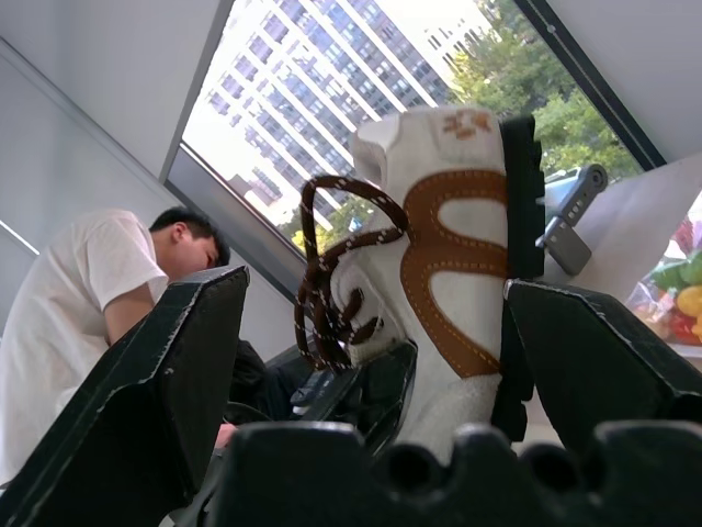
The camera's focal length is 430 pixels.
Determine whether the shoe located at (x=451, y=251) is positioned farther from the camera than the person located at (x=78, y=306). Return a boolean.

false

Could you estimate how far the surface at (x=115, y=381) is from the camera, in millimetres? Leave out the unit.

58

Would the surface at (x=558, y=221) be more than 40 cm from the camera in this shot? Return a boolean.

true

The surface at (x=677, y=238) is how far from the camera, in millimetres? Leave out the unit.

422

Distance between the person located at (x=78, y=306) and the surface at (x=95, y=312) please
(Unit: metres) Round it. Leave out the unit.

0.04

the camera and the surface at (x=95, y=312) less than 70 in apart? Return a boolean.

true

